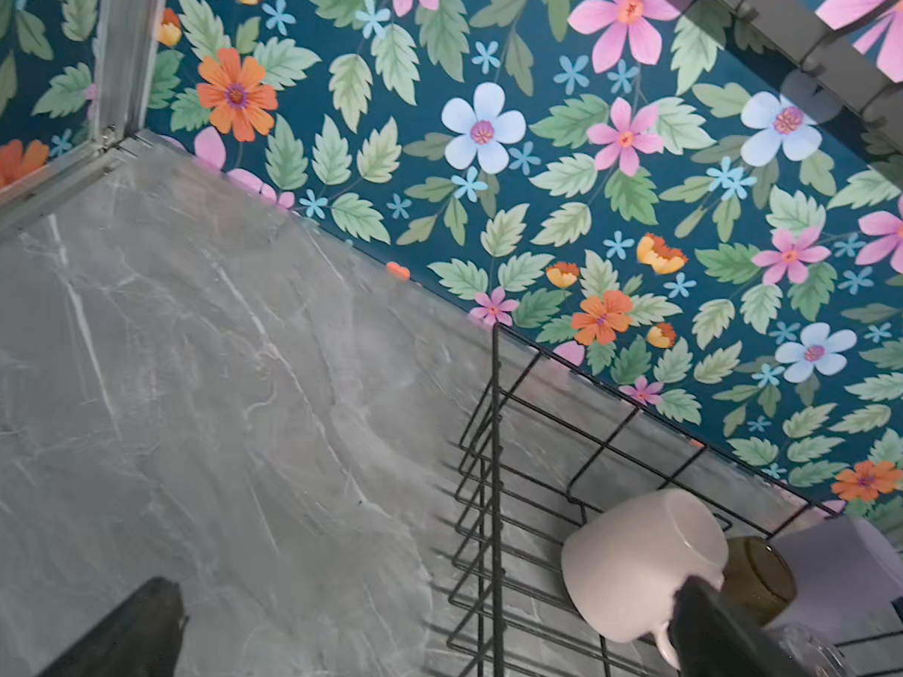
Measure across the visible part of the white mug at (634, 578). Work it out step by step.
True size ≈ 12.0 cm
Edges: (603, 636), (683, 490)
Size in pixels = √((683 - 603)² + (636 - 490)²) = 166 px
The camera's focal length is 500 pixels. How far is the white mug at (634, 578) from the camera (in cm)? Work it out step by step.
Distance = focal length × true size / size in pixels = 500 × 12.0 / 166 = 36.1 cm
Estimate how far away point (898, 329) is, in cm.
60.5
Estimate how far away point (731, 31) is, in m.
0.459
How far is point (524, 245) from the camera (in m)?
0.603
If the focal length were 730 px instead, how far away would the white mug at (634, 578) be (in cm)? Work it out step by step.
Distance = focal length × true size / size in pixels = 730 × 12.0 / 166 = 52.8 cm
